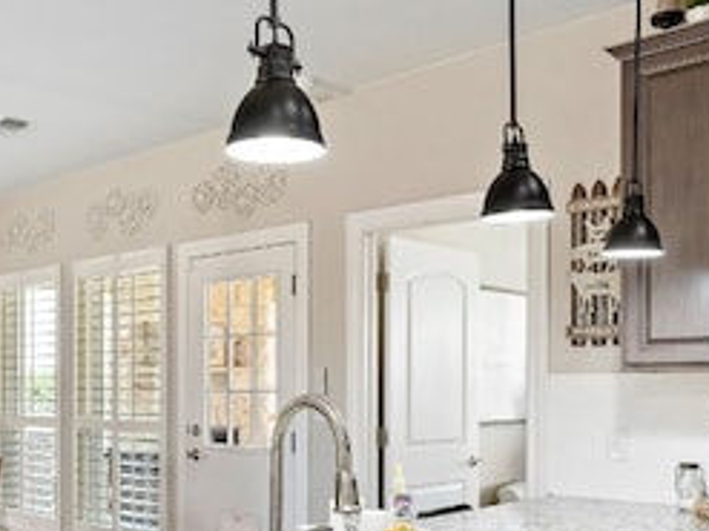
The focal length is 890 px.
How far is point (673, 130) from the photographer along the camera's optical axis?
121 inches

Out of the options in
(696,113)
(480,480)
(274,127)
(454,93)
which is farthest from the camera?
(480,480)

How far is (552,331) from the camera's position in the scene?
356 cm

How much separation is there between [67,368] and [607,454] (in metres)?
3.63

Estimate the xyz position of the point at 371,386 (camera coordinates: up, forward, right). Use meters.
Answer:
(-0.57, 4.16, 0.07)

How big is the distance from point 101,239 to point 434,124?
8.02ft

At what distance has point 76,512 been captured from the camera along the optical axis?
5.47 meters

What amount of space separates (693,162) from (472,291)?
6.48 ft

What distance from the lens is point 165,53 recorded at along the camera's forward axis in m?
3.84

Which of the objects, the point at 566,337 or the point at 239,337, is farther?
the point at 239,337

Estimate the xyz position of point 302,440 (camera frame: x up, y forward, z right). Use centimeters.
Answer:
(-87, 436, -26)

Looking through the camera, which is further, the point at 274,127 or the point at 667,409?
the point at 667,409

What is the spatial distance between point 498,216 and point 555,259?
1275 mm

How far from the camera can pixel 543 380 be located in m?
3.55

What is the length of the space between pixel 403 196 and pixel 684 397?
150 cm

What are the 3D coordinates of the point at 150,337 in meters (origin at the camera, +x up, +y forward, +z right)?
(-0.43, 5.20, -1.22)

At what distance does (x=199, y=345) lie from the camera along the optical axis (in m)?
4.91

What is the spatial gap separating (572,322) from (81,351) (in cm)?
335

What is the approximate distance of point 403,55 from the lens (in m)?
4.00

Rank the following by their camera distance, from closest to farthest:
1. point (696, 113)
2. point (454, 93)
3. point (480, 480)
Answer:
point (696, 113)
point (454, 93)
point (480, 480)

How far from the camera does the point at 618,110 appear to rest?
11.5 feet

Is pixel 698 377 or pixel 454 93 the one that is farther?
pixel 454 93

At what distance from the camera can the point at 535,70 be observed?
3.79 meters
